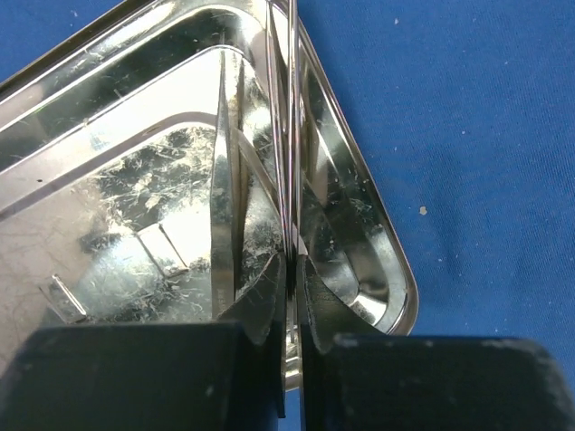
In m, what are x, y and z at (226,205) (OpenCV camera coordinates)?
(-0.024, -0.004, 0.142)

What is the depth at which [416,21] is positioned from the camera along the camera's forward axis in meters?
0.117

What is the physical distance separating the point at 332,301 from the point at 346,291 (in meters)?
0.060

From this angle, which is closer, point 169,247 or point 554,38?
point 554,38

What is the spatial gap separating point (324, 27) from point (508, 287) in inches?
4.99

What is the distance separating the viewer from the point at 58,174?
146 millimetres

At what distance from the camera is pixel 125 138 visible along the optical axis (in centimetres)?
13.8

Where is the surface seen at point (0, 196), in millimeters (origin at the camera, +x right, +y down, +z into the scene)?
(-122, -8, 153)

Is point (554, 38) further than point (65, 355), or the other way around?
point (554, 38)

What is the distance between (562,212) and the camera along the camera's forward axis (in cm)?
13.4

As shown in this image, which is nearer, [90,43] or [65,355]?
[65,355]

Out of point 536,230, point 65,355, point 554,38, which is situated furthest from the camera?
point 536,230

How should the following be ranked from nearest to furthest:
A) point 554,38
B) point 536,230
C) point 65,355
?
1. point 65,355
2. point 554,38
3. point 536,230

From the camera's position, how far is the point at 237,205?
14.2cm

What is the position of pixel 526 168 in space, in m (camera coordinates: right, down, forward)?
(0.089, -0.017, 0.130)

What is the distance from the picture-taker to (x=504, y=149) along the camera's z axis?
129 mm

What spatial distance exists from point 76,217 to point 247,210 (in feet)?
0.246

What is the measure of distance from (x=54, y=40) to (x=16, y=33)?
1.4cm

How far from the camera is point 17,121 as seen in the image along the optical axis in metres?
0.139

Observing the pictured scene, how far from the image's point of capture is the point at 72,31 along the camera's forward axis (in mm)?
127

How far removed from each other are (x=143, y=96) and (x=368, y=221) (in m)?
0.096

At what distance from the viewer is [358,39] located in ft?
0.397

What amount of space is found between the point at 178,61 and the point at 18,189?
0.090 m
